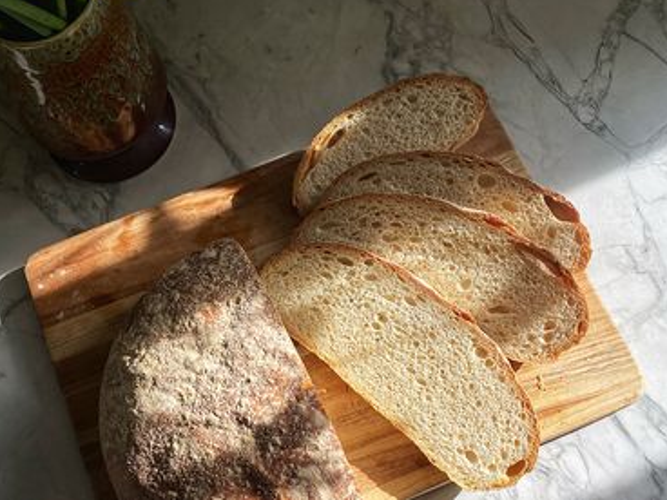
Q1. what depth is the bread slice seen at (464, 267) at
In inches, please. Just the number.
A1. 40

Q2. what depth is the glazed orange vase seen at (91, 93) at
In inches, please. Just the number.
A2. 39

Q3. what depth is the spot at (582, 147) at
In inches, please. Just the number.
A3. 43

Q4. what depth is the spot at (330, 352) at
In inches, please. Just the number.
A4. 40

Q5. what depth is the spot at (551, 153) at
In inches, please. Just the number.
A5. 43

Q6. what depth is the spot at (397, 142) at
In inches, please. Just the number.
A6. 42

